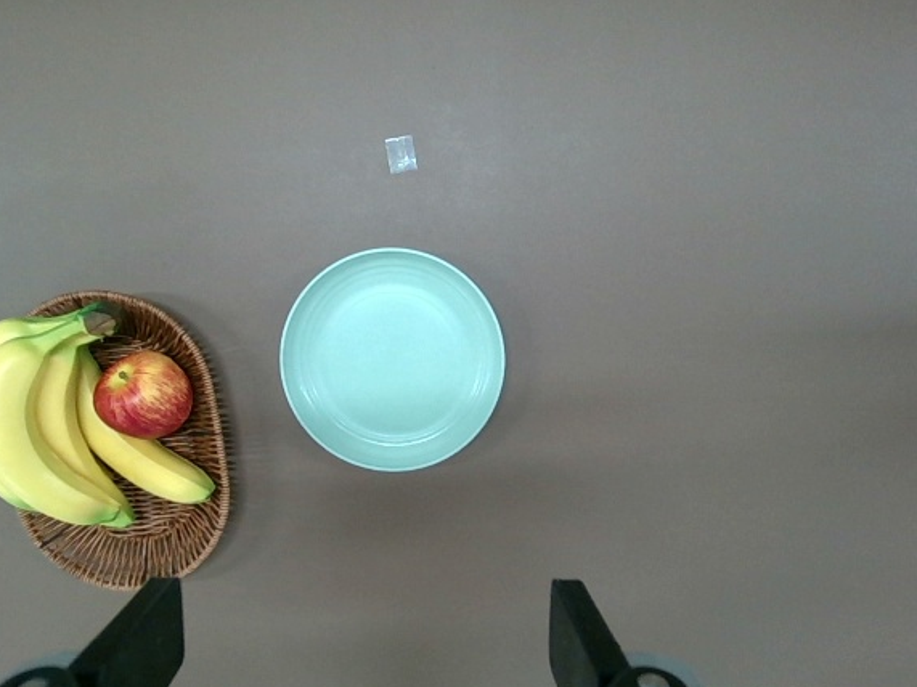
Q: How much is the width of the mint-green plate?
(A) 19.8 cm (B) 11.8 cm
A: (A)
